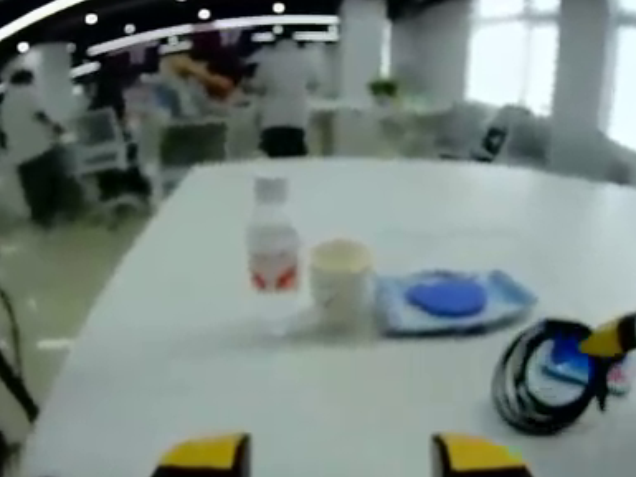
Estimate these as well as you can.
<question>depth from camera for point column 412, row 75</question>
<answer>213.1 inches</answer>
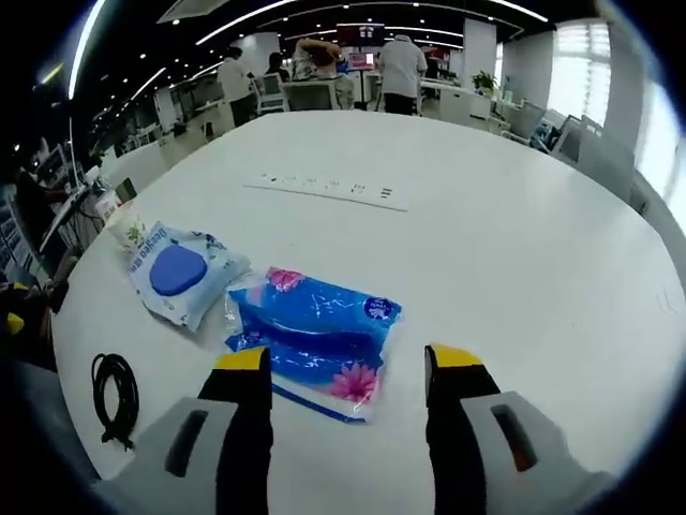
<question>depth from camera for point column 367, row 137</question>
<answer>19.8 inches</answer>
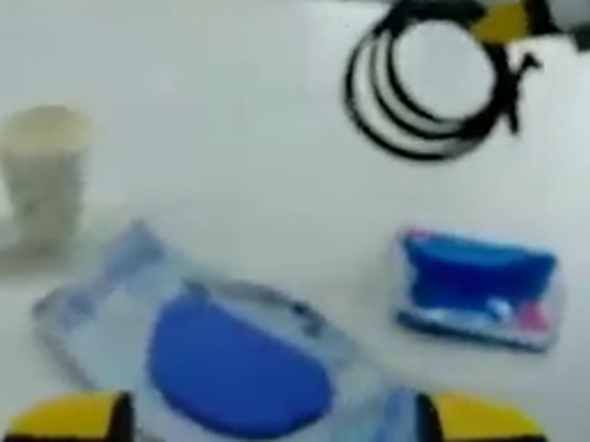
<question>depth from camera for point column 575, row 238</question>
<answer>17.9 inches</answer>
